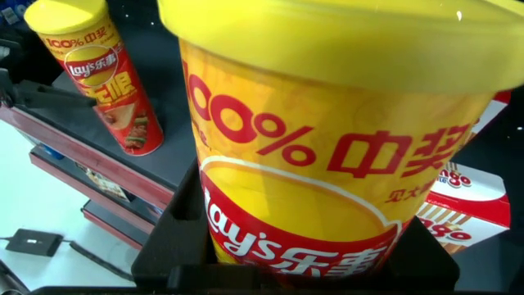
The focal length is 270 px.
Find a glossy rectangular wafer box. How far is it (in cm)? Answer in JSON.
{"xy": [463, 213], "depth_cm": 20.1}
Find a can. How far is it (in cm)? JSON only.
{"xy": [71, 24], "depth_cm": 24.5}
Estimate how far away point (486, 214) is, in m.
0.199
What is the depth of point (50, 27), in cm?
24.0
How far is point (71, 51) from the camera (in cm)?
26.2
